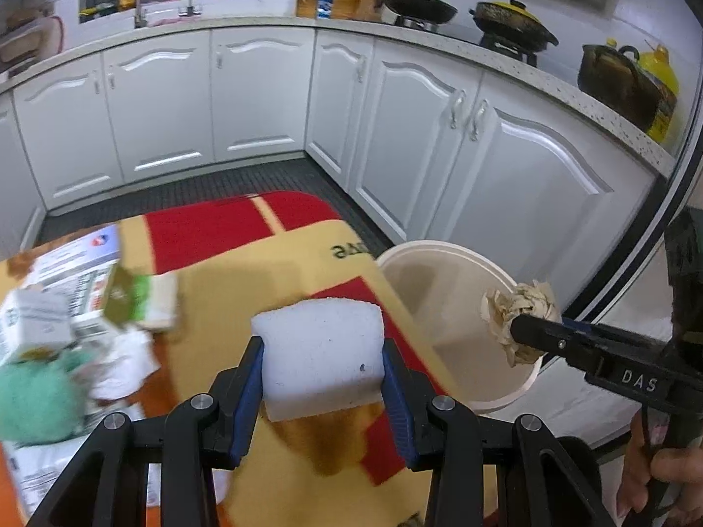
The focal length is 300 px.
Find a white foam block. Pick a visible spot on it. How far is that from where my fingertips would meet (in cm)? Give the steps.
Where the fingertips would meet: pixel (321, 353), depth: about 13.1 cm
White foam block: pixel (321, 346), depth: about 10.6 cm
Ahead = object depth - fingertip depth = 10.6 - 13.1 = -2.5 cm
Right of the fingertips: about 0.0 cm
Down from the fingertips: about -0.9 cm
Straight-line distance = sqrt(ahead^2 + right^2 + down^2) = sqrt((-2.5)^2 + 0.0^2 + (-0.9)^2) = 2.7 cm
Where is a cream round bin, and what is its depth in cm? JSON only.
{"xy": [439, 279], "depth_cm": 47.5}
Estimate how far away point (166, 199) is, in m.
1.20
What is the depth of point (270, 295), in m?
0.26
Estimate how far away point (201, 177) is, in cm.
134.1
